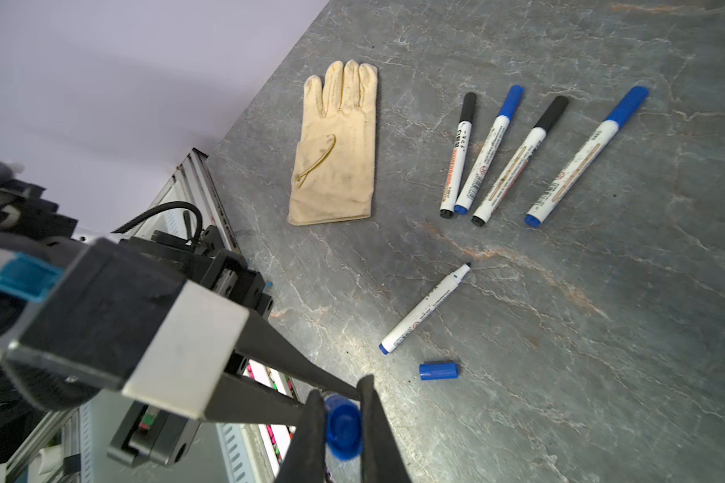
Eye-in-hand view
Question: From the camera's view, which side of the blue pen cap @ (629, 104) should I push, right or left, to slide it away from the cream fabric glove?
Answer: left

Question: If the image were wrongly displayed as its mirror image, which way would one look from the cream fabric glove to find the blue pen cap @ (629, 104), right or left?
Answer: left

Question: If a function returns true when its first argument is farther from the camera, does `check(the cream fabric glove, the blue pen cap @ (629, 104))` return true?
Answer: yes

Question: Would a student be correct in claiming the camera is closer to the blue pen cap @ (629, 104) than to the cream fabric glove?
Answer: yes

